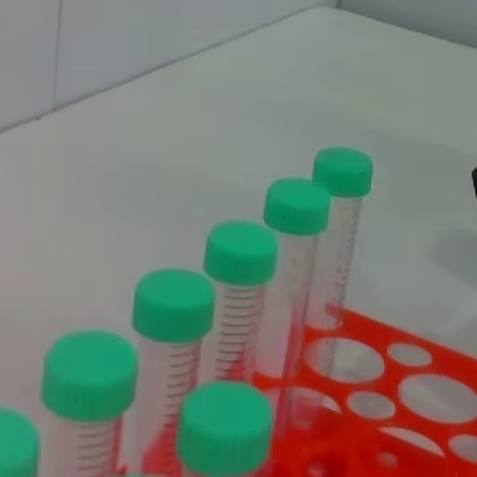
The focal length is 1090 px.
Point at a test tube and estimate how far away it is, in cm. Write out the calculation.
Location: (226, 418)
Opposite edges: (183, 463), (262, 463)
Apparent size = 262 - 183 = 79 px
Real size: about 1.7 cm
Depth = focal length * real size / apparent size = 1090 * 1.7 / 79 = 23.5 cm
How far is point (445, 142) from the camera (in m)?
0.718
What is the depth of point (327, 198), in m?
0.344
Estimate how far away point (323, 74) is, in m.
0.801
